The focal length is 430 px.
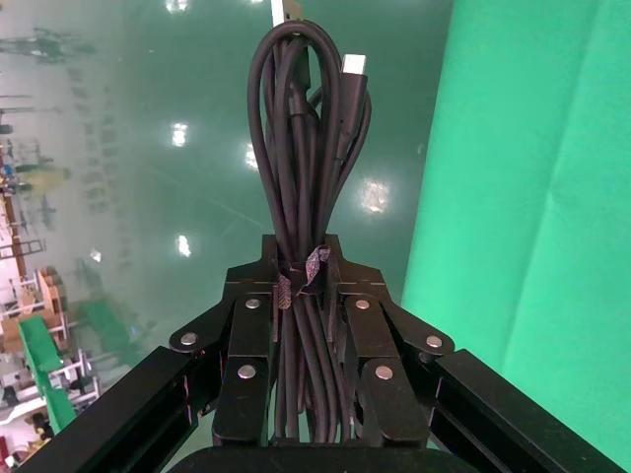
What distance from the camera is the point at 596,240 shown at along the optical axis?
352mm

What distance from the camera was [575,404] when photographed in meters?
0.39

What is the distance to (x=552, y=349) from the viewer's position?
39.5 cm

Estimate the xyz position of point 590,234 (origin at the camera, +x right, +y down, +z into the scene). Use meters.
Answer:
(0.214, -0.002, 0.354)

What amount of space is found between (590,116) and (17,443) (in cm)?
617.2

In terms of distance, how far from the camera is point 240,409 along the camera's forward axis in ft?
0.28

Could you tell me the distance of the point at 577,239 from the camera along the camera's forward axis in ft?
1.19

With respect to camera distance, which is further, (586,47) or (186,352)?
(586,47)

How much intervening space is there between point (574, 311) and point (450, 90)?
219mm

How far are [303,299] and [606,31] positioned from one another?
0.31 meters

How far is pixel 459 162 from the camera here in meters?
0.41

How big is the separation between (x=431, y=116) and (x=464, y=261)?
0.472 ft

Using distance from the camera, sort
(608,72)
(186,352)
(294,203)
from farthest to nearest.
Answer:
(608,72) → (294,203) → (186,352)

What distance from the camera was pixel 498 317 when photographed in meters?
0.42

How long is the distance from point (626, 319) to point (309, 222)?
32.2cm

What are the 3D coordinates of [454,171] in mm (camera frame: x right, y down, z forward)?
(130, -61, 419)

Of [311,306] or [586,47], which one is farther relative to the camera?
[586,47]

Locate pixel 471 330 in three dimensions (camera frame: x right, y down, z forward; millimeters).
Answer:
(156, 95, 445)

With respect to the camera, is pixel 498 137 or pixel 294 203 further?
pixel 498 137

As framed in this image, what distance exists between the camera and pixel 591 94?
333mm

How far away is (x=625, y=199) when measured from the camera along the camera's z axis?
0.33m

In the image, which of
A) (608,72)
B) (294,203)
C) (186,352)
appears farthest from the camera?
(608,72)

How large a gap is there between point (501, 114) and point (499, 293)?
0.16m
